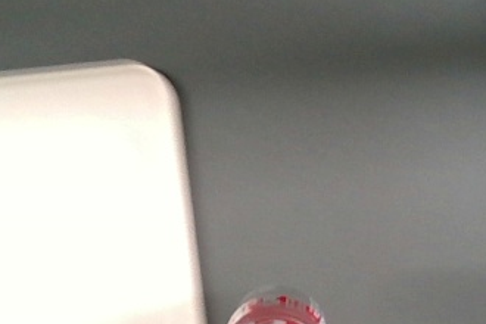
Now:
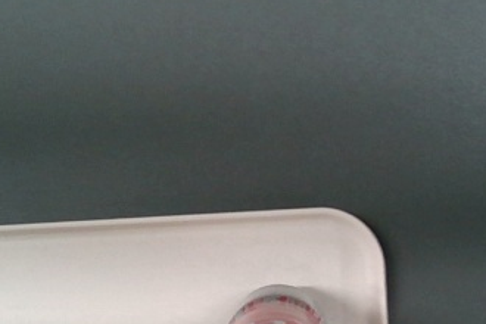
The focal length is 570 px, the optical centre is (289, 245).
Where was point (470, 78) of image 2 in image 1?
out of view
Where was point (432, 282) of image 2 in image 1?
[222, 119]
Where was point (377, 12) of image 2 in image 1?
out of view
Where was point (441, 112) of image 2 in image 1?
out of view
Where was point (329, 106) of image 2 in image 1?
out of view
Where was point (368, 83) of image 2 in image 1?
out of view
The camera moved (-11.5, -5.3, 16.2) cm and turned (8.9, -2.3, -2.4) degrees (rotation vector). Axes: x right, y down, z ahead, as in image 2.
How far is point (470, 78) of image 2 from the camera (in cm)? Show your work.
In image 1: out of view, so can't triangulate
Depth by eye: about 32.6 cm
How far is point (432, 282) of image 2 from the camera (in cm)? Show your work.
In image 1: (222, 119)
Lens distortion: small
With the camera's turn undone = (222, 119) rotated by (-8.9, 2.3, 2.4) degrees = (250, 208)
Shift in x = 250 - 432 = -182 px
Pixels from centre = 250 - 289 = -39 px
Depth = (focal length * move right - pixels from centre * move ahead) / shift = (570 * (-11.5) - (-39) * 16.2) / (-182) = (-6555 - (-631.8)) / (-182) = -5923.2 / (-182) = 32.5 cm
